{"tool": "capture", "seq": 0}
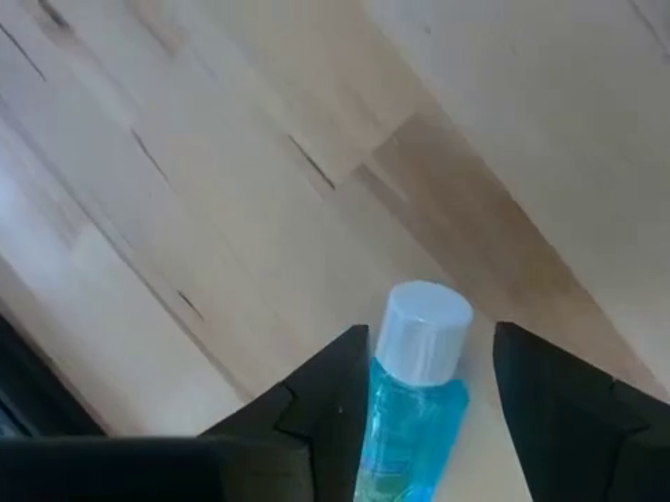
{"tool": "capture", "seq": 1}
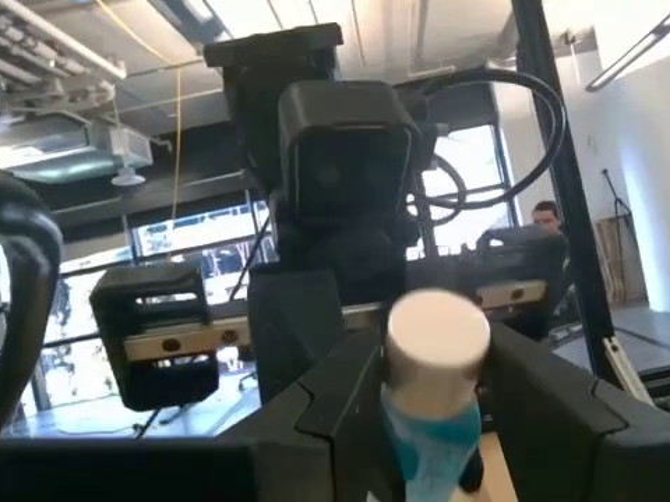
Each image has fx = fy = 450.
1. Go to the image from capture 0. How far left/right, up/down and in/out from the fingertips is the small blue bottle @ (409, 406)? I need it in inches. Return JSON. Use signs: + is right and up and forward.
{"right_in": -0.2, "up_in": -1.0, "forward_in": 0.2}
